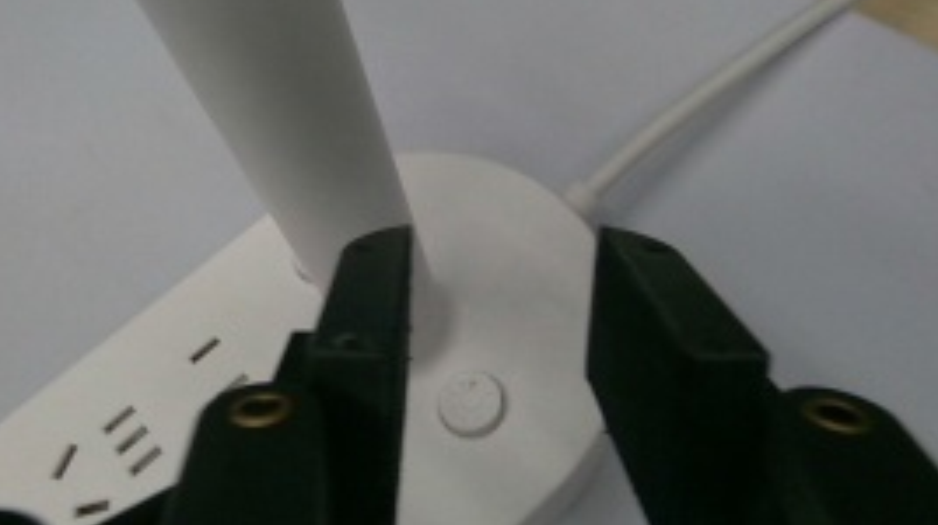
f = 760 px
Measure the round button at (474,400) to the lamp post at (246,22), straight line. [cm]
10.0
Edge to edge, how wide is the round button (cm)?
1.4
